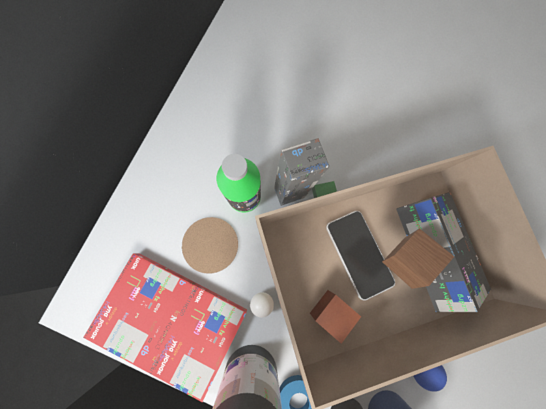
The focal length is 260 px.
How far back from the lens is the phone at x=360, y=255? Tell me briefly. Roughly 47.5 cm.
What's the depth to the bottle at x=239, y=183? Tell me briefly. Roughly 33.8 cm.
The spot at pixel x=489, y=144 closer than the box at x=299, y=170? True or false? False.
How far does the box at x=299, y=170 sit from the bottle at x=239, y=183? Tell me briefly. Close to 8.1 cm.
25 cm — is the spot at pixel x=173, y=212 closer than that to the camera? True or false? False.
